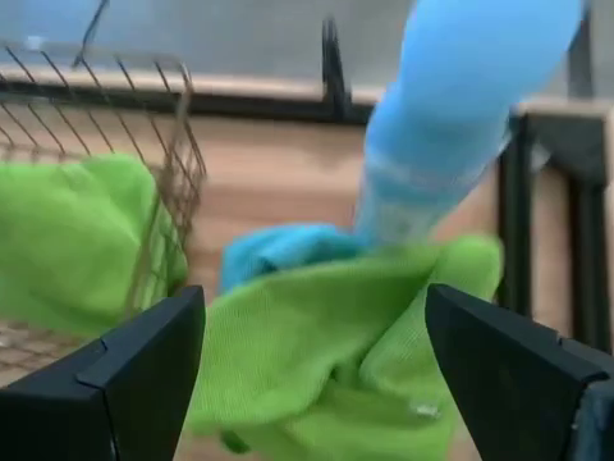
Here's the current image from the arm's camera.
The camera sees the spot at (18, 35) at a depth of 1505 millimetres.
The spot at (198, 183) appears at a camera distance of 375 millimetres.
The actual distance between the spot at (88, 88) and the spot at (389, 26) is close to 1265 millimetres.
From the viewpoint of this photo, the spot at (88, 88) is 391 millimetres away.
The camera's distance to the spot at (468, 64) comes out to 128 millimetres.
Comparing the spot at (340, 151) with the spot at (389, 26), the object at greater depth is the spot at (389, 26).
